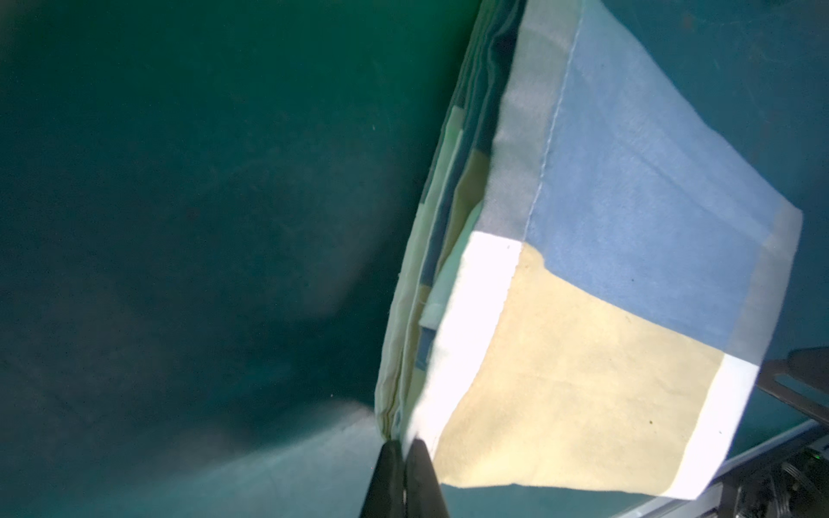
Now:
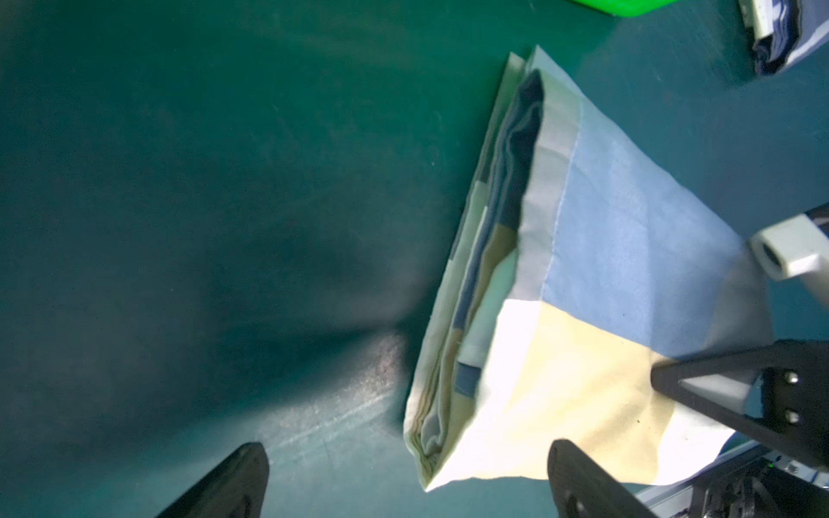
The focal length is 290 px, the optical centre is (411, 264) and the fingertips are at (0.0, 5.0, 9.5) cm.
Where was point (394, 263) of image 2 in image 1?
[333, 255]
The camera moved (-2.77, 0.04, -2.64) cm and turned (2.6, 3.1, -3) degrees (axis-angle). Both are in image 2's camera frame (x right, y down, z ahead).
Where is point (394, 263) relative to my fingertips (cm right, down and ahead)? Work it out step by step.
Same point in image 1: (333, 255)
Lens distortion: small
Corrected for the turn = (333, 255) rotated by (-2.6, -3.1, 3) degrees = (316, 264)
Disparity in x = 316 - 394 = -78 px
Pixels from centre = 316 - 411 = -95 px
Depth = (focal length · move right - pixels from centre · move ahead) / disparity = (290 · (-2.77) - (-95) · (-2.64)) / (-78) = (-803.3 - 250.8) / (-78) = -1054.1 / (-78) = 13.5 cm
Right of the camera = (x - centre x) · depth / focal length = (394 - 411) · 13.5 / 290 = -0.8 cm
Down from the camera = (y - centre y) · depth / focal length = (263 - 264) · 13.5 / 290 = 0.0 cm
From the fingertips = (right, down, depth) - fingertips = (-0.8, 0.0, 13.5) - (0.0, 5.0, 9.5) = (-0.8, -5.0, 4.0) cm
Between the fingers? no
